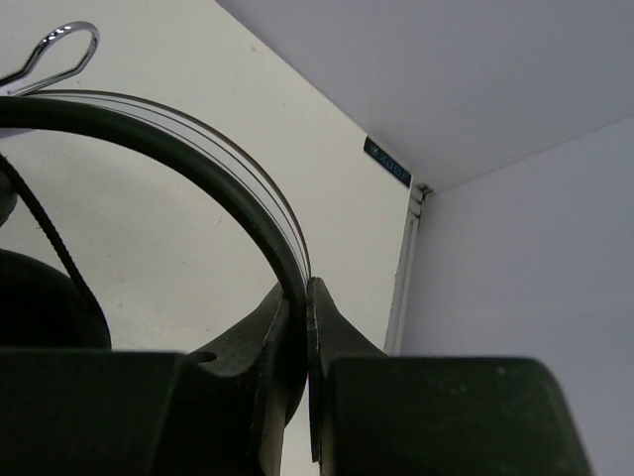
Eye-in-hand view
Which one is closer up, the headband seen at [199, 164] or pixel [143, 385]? pixel [143, 385]
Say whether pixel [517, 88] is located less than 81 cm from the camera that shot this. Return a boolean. true
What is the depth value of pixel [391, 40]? 47.9 cm
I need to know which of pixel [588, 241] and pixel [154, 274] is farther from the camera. pixel [588, 241]
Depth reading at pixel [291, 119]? 51.6 cm
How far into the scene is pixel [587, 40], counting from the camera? 42.5 cm
